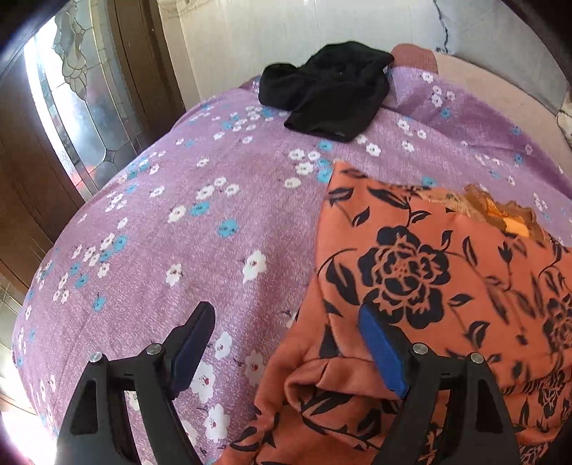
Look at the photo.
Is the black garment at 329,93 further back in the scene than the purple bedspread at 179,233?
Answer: Yes.
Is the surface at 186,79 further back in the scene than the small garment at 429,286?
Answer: Yes.
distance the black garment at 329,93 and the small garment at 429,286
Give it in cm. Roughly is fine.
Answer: 34 cm.
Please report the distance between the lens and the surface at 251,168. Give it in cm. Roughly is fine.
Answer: 27 cm.
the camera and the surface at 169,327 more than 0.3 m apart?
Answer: No.
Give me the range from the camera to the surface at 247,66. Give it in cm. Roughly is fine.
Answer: 64 cm.
